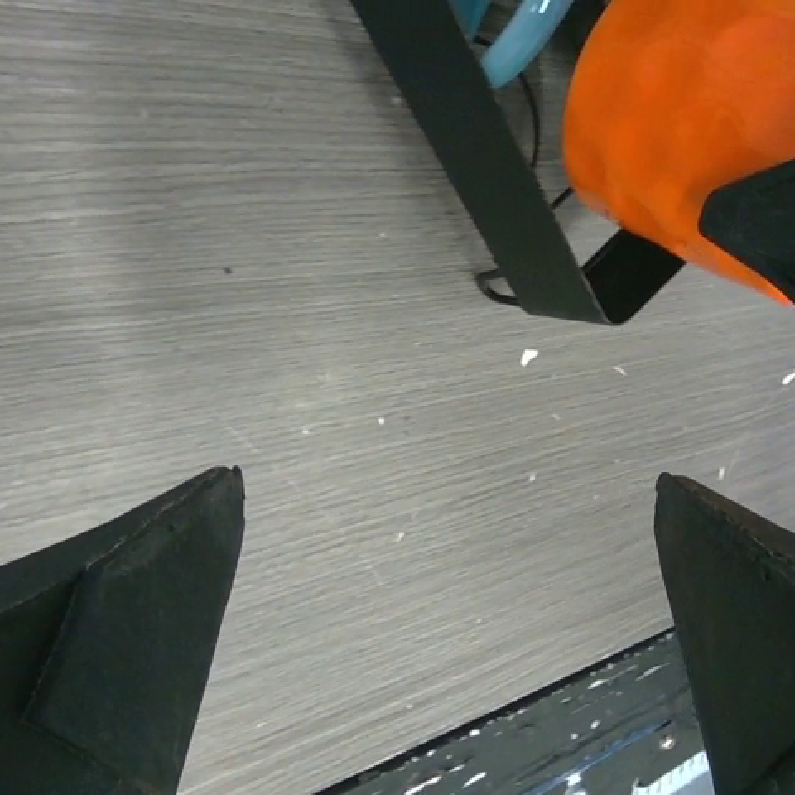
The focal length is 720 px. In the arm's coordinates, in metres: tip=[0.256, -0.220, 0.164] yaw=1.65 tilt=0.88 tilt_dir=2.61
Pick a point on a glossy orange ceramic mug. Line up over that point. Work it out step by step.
Glossy orange ceramic mug: pixel (719, 83)
Where the gripper would land: (226, 389)
Offset right in the image ~ 0.095 m
Offset up in the image ~ 0.094 m
Image right, in the arm's axes = (cos(yaw), sin(yaw)) = (cos(1.65), sin(1.65)) = (-0.079, 0.997)
Image up, in the arm's axes = (-sin(yaw), cos(yaw)) = (-0.997, -0.079)
Move = offset right * image right + offset up * image up = 0.095 * (-0.079, 0.997) + 0.094 * (-0.997, -0.079) = (-0.101, 0.087) m
Goal = tip + move = (0.256, -0.220) + (-0.101, 0.087) = (0.155, -0.133) m
Distance to move = sqrt((-0.101)**2 + 0.087**2) = 0.133 m
Lined up to begin with (within 0.02 m)? 0.133 >= 0.02, so no
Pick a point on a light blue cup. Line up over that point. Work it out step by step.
Light blue cup: pixel (519, 42)
Where the gripper would land: (226, 389)
Offset right in the image ~ 0.066 m
Offset up in the image ~ 0.112 m
Image right, in the arm's axes = (cos(yaw), sin(yaw)) = (cos(1.65), sin(1.65)) = (-0.079, 0.997)
Image up, in the arm's axes = (-sin(yaw), cos(yaw)) = (-0.997, -0.079)
Move = offset right * image right + offset up * image up = 0.066 * (-0.079, 0.997) + 0.112 * (-0.997, -0.079) = (-0.117, 0.057) m
Goal = tip + move = (0.256, -0.220) + (-0.117, 0.057) = (0.139, -0.163) m
Distance to move = sqrt((-0.117)**2 + 0.057**2) = 0.130 m
Lined up to begin with (within 0.02 m)? 0.130 >= 0.02, so no
